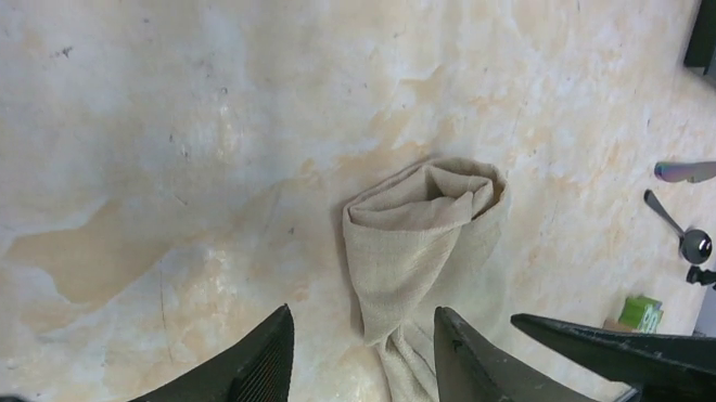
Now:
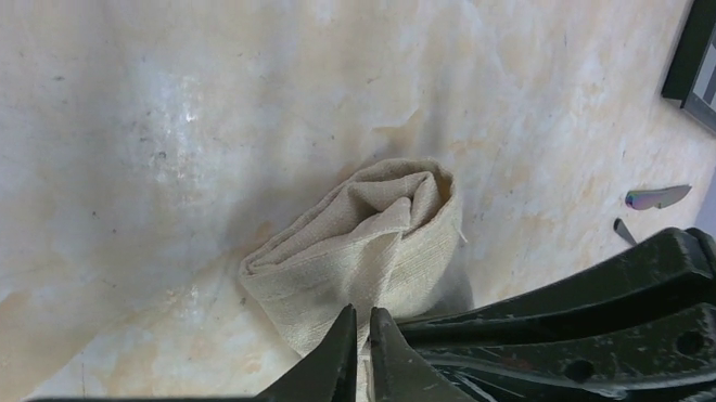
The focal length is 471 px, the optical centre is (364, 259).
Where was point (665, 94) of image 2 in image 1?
[688, 63]
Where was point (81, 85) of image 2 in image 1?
[163, 26]
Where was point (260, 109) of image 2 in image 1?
[303, 56]
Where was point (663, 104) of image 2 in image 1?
[687, 74]
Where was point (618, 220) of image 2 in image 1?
[649, 191]
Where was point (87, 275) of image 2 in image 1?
[165, 191]
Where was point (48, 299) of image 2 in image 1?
[135, 209]
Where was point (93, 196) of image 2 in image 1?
[171, 122]
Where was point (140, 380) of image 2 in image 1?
[206, 294]
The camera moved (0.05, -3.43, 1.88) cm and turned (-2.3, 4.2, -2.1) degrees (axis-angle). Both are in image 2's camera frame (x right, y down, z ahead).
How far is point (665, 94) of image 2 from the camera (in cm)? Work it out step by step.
In image 1: (688, 63)
Lens distortion: small
Without the rotation = (688, 63) rotated by (2.3, -4.2, 2.1) degrees = (651, 61)
Disparity in y = 61 - 94 = -33 px
Pixels from centre = 61 - 259 = -198 px
Depth = (focal length * move down - pixels from centre * move ahead) / disparity = (471 * (-3.43) - (-198) * 1.88) / (-33) = (-1615.53 - (-372.24)) / (-33) = -1243.29 / (-33) = 37.7 cm
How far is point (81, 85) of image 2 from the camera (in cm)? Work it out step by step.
In image 1: (163, 26)
Lens distortion: small
Without the rotation = (163, 26) rotated by (2.3, -4.2, 2.1) degrees = (125, -15)
Disparity in y = -15 - 85 = -100 px
Pixels from centre = -15 - 259 = -274 px
Depth = (focal length * move down - pixels from centre * move ahead) / disparity = (471 * (-3.43) - (-274) * 1.88) / (-100) = (-1615.53 - (-515.12)) / (-100) = -1100.41 / (-100) = 11.0 cm
